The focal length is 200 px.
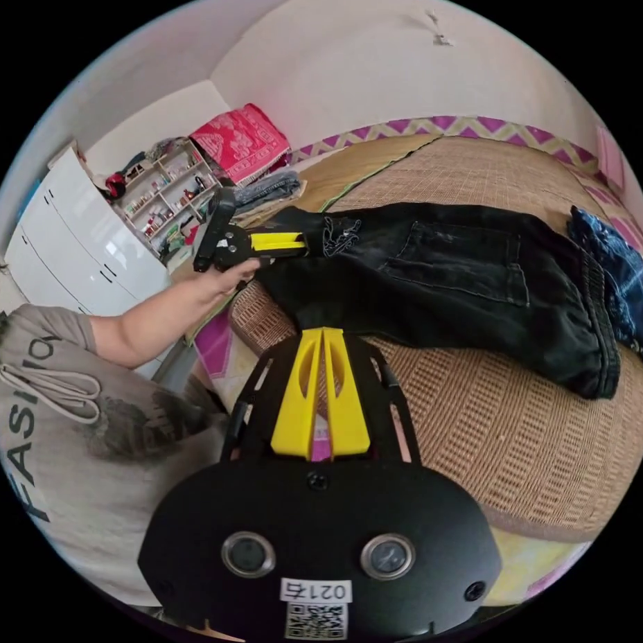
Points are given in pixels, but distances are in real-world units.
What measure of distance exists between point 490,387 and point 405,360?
0.394 feet

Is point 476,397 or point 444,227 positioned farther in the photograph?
point 444,227

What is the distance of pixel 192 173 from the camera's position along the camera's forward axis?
2.017 m

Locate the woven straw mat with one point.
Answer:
(509,436)

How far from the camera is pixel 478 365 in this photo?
0.204 m

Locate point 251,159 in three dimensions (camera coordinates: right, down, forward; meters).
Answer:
(-0.943, -2.188, 2.084)

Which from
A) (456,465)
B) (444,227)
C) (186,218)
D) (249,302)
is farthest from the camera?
(186,218)

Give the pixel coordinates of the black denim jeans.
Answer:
(440, 283)

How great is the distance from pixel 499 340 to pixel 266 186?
107.3 cm

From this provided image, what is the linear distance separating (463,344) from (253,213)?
38.80 inches

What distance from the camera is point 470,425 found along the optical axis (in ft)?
0.560

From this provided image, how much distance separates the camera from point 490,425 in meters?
0.158

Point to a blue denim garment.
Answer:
(627, 283)

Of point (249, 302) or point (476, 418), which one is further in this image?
point (249, 302)

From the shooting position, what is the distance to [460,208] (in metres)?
0.320

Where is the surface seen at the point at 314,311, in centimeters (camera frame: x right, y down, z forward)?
(-1.1, -1.7, 33.5)

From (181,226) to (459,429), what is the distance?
345.2 cm

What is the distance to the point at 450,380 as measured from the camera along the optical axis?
0.213 meters

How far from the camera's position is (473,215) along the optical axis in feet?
0.985

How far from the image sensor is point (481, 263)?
9.84 inches
